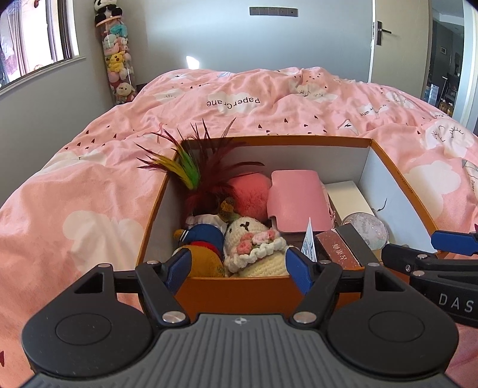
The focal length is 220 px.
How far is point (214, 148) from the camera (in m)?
0.31
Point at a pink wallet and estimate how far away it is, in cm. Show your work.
Pixel: (296, 194)
Edges: (267, 202), (327, 199)
Size in pixels = sqrt((327 - 267)**2 + (202 - 199)**2) = 60 px
Real size ~ 8.2 cm
Distance from the camera = focal length * real size / size in pixels = 220 * 8.2 / 60 = 30.1 cm
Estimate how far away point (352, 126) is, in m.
0.53
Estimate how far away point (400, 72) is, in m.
1.56
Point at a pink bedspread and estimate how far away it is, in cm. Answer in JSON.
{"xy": [80, 213], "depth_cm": 26.7}
